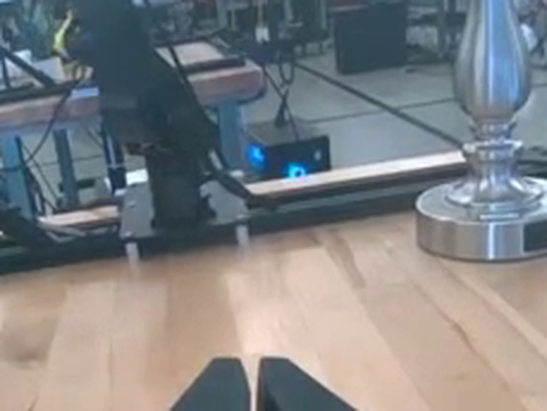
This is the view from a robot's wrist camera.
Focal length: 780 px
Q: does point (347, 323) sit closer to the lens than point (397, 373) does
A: Nope.
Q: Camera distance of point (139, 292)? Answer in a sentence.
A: It's roughly 67.5 cm from the lens.
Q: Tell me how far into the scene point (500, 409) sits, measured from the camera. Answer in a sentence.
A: The camera is 44.1 cm from point (500, 409).
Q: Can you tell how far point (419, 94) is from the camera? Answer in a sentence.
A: The camera is 397.0 cm from point (419, 94).
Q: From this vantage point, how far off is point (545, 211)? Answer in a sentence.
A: It's roughly 66.1 cm from the lens.
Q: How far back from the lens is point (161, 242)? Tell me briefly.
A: 75.6 cm.
